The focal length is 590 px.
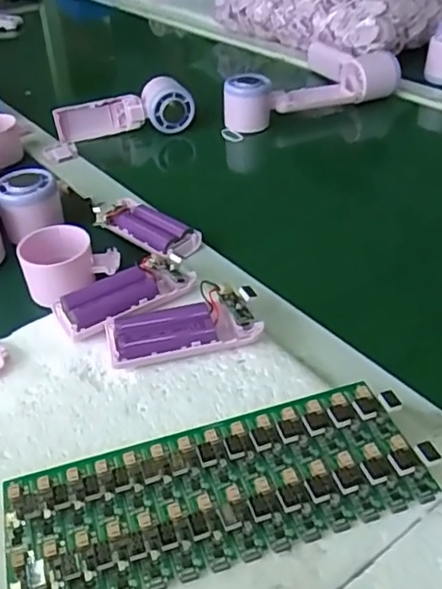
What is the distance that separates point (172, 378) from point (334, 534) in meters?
0.14

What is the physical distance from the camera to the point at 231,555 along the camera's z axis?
11.58 inches

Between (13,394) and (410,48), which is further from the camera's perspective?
(410,48)

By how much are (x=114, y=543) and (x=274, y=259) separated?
606 mm

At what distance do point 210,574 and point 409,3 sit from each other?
798 millimetres

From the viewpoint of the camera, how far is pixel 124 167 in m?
0.75

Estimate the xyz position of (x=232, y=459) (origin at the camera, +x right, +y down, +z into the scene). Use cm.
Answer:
(0.6, 9.1, 33.1)

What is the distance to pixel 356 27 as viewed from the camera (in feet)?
2.61

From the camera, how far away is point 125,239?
52.9 cm

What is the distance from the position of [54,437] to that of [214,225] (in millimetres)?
494

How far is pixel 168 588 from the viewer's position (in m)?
0.28

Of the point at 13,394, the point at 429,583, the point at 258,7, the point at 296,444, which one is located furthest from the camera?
the point at 258,7

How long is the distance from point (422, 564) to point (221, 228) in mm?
570

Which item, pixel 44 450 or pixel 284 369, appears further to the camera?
pixel 284 369

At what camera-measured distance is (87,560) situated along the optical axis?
290 millimetres

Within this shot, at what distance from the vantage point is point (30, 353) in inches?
16.42

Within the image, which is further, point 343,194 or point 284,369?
point 343,194

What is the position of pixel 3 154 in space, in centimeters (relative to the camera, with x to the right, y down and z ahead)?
(-24.2, -15.6, 64.5)

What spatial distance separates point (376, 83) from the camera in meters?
0.74

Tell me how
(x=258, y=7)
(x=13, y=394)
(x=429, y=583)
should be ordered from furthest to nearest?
(x=258, y=7)
(x=13, y=394)
(x=429, y=583)

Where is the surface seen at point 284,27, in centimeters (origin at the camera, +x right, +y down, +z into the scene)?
(9.5, -39.9, 88.3)

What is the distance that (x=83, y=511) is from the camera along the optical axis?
12.30 inches

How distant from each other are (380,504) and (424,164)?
23.88 inches
